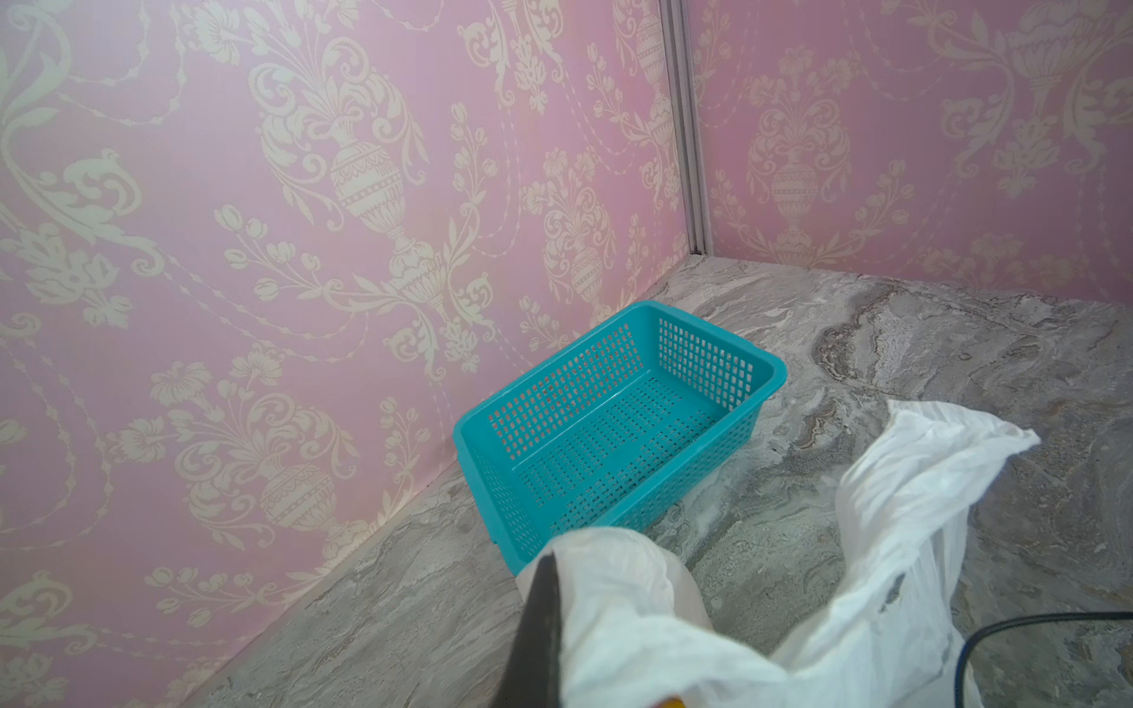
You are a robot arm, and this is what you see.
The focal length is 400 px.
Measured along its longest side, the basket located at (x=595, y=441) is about 368 millimetres.
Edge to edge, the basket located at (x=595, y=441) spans 252 millimetres.
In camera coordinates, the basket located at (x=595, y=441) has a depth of 593 millimetres.
